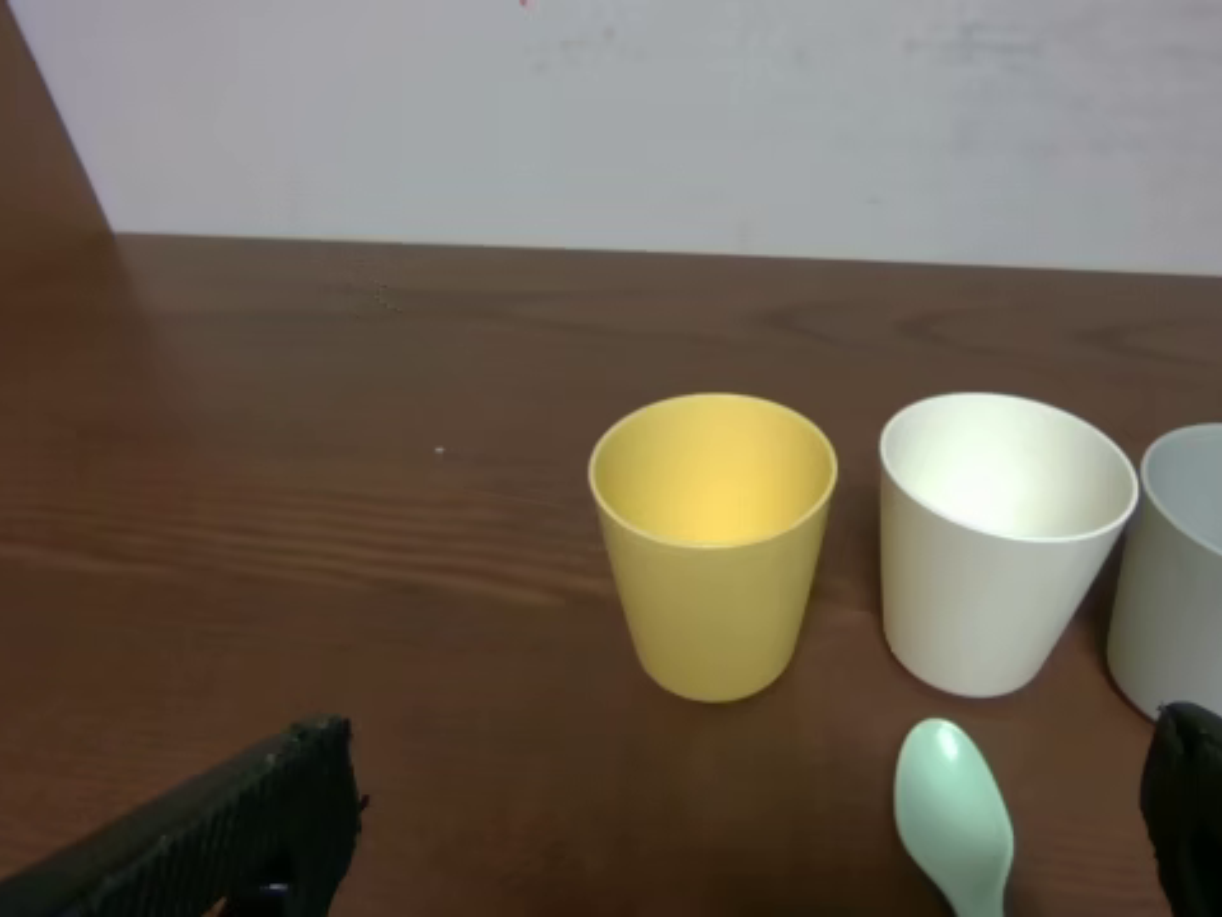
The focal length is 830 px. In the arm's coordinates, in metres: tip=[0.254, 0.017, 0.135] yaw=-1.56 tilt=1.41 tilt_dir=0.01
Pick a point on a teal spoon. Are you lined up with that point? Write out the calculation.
Teal spoon: pixel (950, 813)
Where the gripper would land if it went straight down: below the picture
Gap right in the picture ≈ 0.068 m
Gap up in the picture ≈ 0.077 m
Picture right, in the arm's axes = (cos(yaw), sin(yaw)) = (cos(-1.56), sin(-1.56)) = (0.011, -1.000)
Picture up, in the arm's axes = (-sin(yaw), cos(yaw)) = (1.000, 0.011)
Move = gap right × picture right + gap up × picture up = 0.068 × (0.011, -1.000) + 0.077 × (1.000, 0.011) = (0.078, -0.067) m
New position = tip + move = (0.254, 0.017) + (0.078, -0.067) = (0.332, -0.050) m
Distance to move = √(0.078² + (-0.067)²) = 0.103 m
Lined up (within 0.02 m)? 0.103 ≥ 0.02, so no
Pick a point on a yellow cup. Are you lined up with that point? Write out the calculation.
Yellow cup: pixel (714, 462)
Where the gripper would land if it went straight down: below the picture
Gap right in the picture ≈ -0.005 m
Gap up in the picture ≈ 0.179 m
Picture right, in the arm's axes = (cos(yaw), sin(yaw)) = (cos(-1.56), sin(-1.56)) = (0.011, -1.000)
Picture up, in the arm's axes = (-sin(yaw), cos(yaw)) = (1.000, 0.011)
Move = gap right × picture right + gap up × picture up = -0.005 × (0.011, -1.000) + 0.179 × (1.000, 0.011) = (0.179, 0.007) m
New position = tip + move = (0.254, 0.017) + (0.179, 0.007) = (0.433, 0.024) m
Distance to move = √(0.179² + 0.007²) = 0.179 m
Lined up (within 0.02 m)? 0.179 ≥ 0.02, so no
